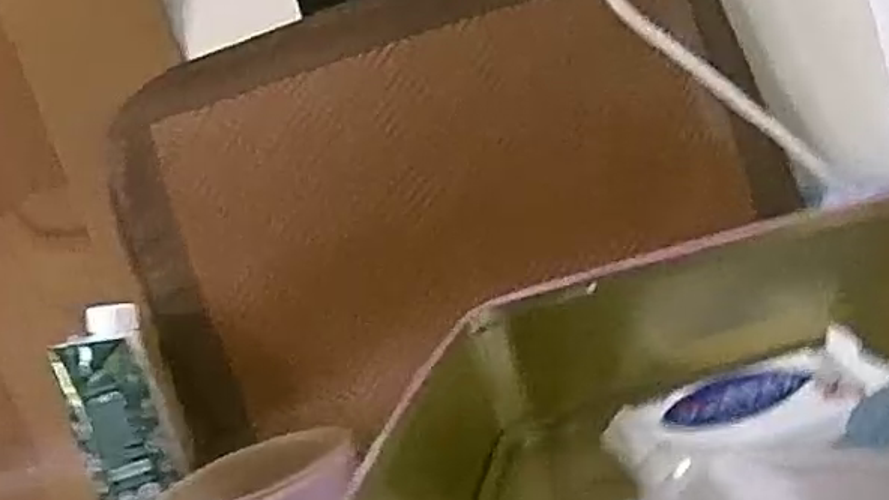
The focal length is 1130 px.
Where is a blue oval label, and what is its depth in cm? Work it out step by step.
Location: (753, 392)
Edges: (665, 411), (807, 383)
Size in pixels = √((807 - 665)² + (411 - 383)²) = 145 px
True size ≈ 5.6 cm
Distance from the camera = focal length · true size / size in pixels = 1130 · 5.6 / 145 = 43.6 cm
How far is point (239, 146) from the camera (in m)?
0.583
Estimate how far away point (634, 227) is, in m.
0.622
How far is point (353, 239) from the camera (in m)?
0.598
